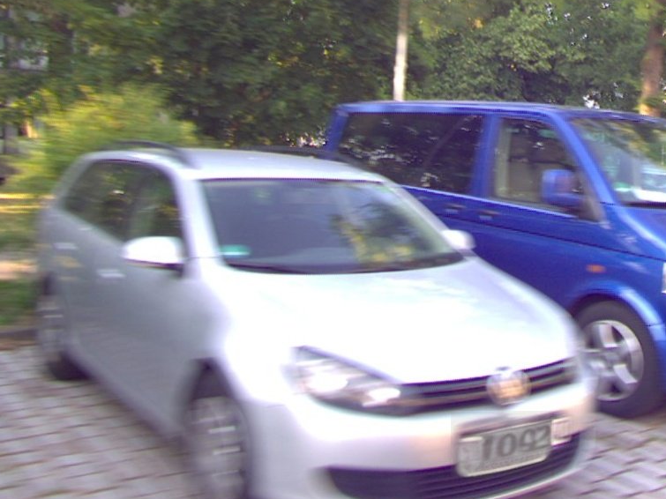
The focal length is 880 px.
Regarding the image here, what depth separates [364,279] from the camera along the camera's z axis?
390cm

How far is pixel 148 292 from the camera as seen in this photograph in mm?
4438

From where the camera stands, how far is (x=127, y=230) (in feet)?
16.3

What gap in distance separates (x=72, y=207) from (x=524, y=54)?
30.2 meters

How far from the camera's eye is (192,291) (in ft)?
13.2

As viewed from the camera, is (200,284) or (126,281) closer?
(200,284)

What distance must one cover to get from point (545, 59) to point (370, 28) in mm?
19412

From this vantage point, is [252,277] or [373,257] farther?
[373,257]

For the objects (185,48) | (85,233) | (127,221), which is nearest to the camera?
(127,221)

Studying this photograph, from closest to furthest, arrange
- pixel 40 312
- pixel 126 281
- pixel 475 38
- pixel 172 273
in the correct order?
pixel 172 273 < pixel 126 281 < pixel 40 312 < pixel 475 38

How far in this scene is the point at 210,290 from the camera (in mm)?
3944

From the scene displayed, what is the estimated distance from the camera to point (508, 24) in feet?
116

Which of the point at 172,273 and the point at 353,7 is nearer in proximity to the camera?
the point at 172,273

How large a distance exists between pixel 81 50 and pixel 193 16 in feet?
9.64

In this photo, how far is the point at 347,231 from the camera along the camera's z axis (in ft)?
15.9

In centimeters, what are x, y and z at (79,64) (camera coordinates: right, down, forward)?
(-424, -306, 1559)

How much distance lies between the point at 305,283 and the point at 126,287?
124cm

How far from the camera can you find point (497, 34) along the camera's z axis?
35.1 meters

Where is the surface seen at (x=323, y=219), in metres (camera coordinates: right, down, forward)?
(-0.05, -0.19, 5.72)

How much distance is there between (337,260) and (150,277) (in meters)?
0.92

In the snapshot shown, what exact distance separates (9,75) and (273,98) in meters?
19.3

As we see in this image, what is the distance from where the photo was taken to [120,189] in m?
5.28

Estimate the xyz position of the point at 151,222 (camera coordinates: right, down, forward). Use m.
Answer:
(-0.94, -0.15, 4.85)
